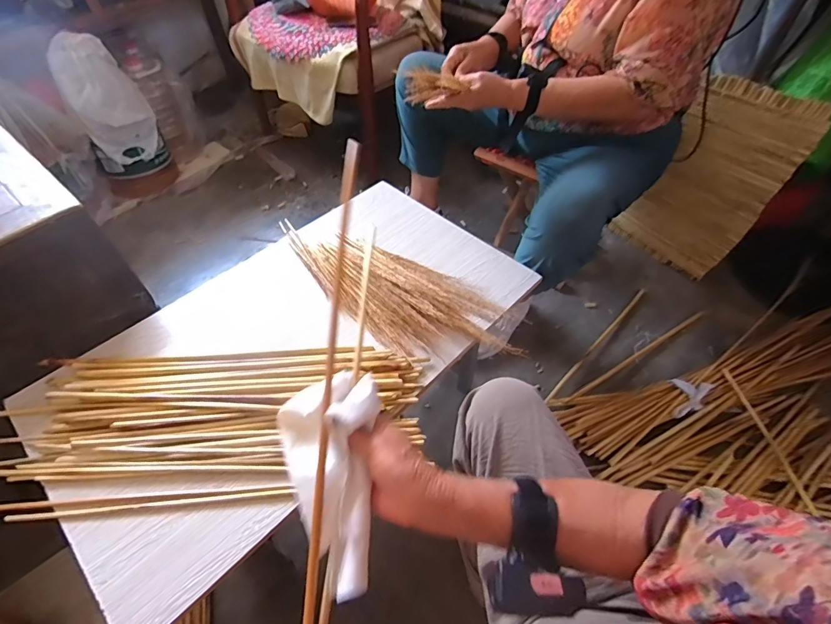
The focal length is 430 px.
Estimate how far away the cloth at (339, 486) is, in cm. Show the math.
Edges: (352, 373), (335, 596)
Real size ~ 19.9 cm
Size in the image = sqrt((352 - 335)**2 + (596 - 373)**2) = 224 px
Distance from the camera = focal length * real size / size in the image = 430 * 19.9 / 224 = 38.2 cm
